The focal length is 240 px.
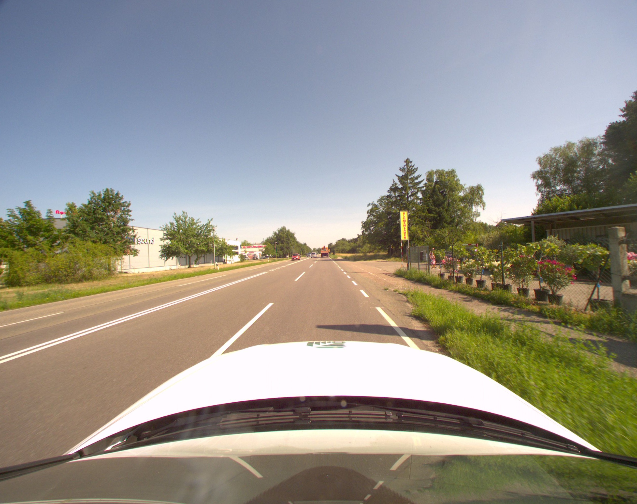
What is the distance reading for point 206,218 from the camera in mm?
36798

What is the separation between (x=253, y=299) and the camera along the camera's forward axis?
25.6 ft

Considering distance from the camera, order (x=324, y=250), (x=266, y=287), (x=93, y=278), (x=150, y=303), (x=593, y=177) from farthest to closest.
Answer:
(x=324, y=250) → (x=593, y=177) → (x=93, y=278) → (x=266, y=287) → (x=150, y=303)

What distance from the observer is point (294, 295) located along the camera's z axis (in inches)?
331

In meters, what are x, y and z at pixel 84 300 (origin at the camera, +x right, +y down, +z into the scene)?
(-9.75, 2.02, 9.74)

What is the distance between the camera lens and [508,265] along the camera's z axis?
27.1 feet

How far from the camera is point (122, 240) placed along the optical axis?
24.4m

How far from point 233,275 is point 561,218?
22930mm

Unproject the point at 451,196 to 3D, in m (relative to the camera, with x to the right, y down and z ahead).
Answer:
(25.38, -10.64, 47.16)

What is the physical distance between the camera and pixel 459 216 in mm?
48968

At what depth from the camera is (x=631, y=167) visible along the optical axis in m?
21.0

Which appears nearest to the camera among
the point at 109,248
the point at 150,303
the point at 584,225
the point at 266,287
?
the point at 150,303

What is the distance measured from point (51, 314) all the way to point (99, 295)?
16.4ft

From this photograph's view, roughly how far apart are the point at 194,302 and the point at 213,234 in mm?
32896

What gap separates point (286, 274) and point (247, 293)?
26.1 feet

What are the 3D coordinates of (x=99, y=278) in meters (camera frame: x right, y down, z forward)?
(-16.51, 2.04, 17.59)

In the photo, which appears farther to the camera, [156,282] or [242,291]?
[156,282]

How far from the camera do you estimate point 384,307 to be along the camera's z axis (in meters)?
6.53

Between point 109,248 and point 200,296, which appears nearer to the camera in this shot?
point 200,296

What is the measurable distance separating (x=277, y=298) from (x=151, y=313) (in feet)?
11.3

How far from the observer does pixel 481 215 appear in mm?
48295

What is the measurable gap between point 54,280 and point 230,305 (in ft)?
57.6

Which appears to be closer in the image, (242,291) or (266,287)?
(242,291)
